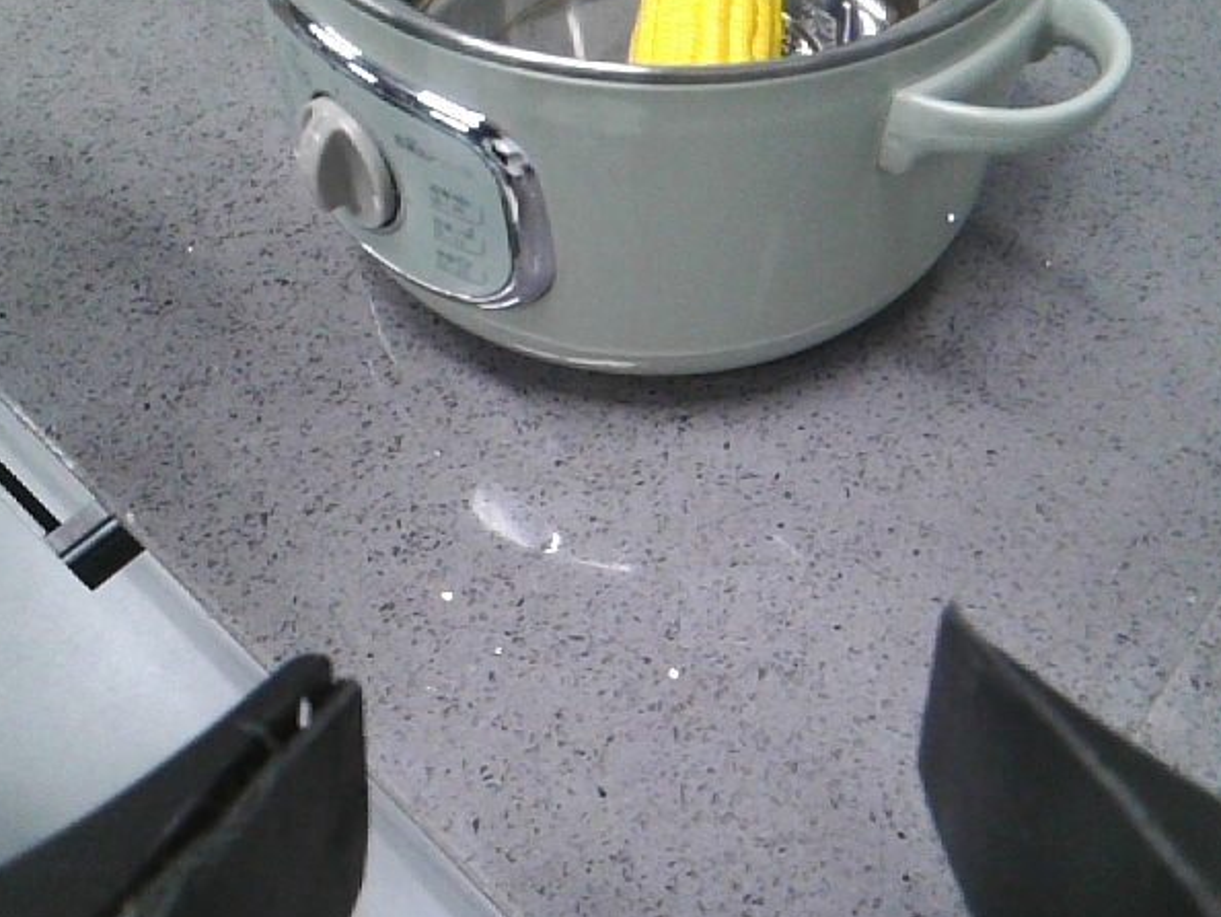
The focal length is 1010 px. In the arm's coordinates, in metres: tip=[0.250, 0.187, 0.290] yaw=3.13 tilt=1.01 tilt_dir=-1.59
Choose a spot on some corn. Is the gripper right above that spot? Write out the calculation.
Corn: at (718, 15)
Where the gripper would land: below the image
Offset right in the image ≈ 0.031 m
Offset up in the image ≈ 0.256 m
Image right, in the arm's axes = (cos(yaw), sin(yaw)) = (cos(3.13), sin(3.13)) = (-1.000, 0.012)
Image up, in the arm's axes = (-sin(yaw), cos(yaw)) = (-0.012, -1.000)
Move = offset right × image right + offset up × image up = 0.031 × (-1.000, 0.012) + 0.256 × (-0.012, -1.000) = (-0.034, -0.256) m
Goal = tip + move = (0.250, 0.187) + (-0.034, -0.256) = (0.216, -0.069) m
Length of the move = √((-0.034)² + (-0.256)²) = 0.258 m
Lined up (within 0.02 m)? 0.258 ≥ 0.02, so no
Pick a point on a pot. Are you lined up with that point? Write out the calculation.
Pot: at (685, 202)
Where the gripper would land: below the image
Offset right in the image ≈ 0.016 m
Offset up in the image ≈ 0.167 m
Image right, in the arm's axes = (cos(yaw), sin(yaw)) = (cos(3.13), sin(3.13)) = (-1.000, 0.012)
Image up, in the arm's axes = (-sin(yaw), cos(yaw)) = (-0.012, -1.000)
Move = offset right × image right + offset up × image up = 0.016 × (-1.000, 0.012) + 0.167 × (-0.012, -1.000) = (-0.018, -0.167) m
Goal = tip + move = (0.250, 0.187) + (-0.018, -0.167) = (0.232, 0.020) m
Length of the move = √((-0.018)² + (-0.167)²) = 0.168 m
Lined up (within 0.02 m)? 0.168 ≥ 0.02, so no
